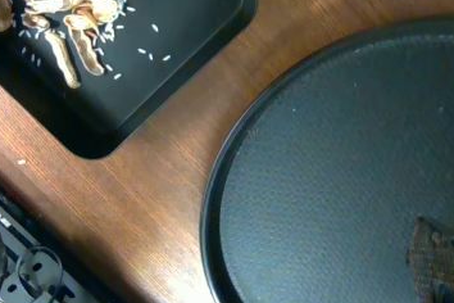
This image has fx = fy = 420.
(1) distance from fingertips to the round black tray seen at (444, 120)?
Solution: 30.0 cm.
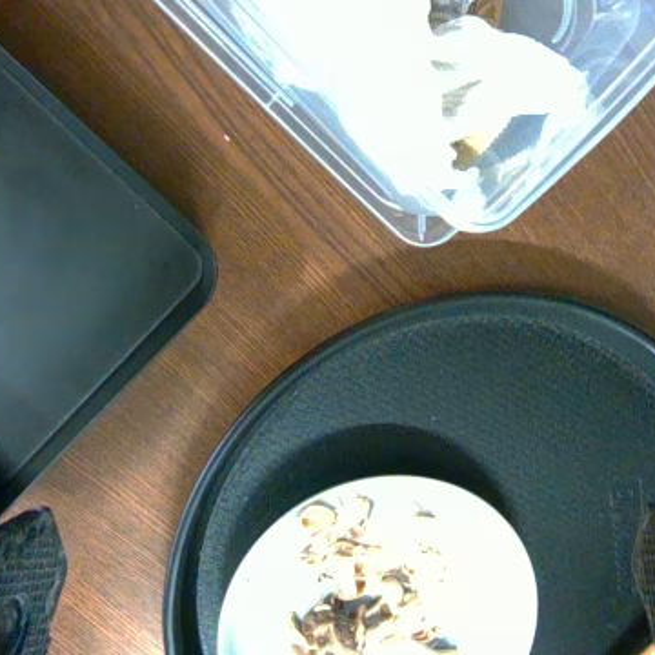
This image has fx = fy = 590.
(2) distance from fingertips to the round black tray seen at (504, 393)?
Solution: 26.8 cm.
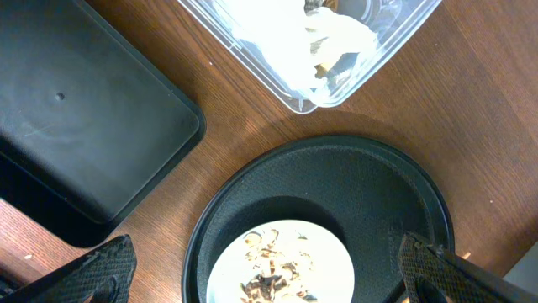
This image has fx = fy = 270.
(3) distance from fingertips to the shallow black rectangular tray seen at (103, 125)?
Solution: 27.2 cm.
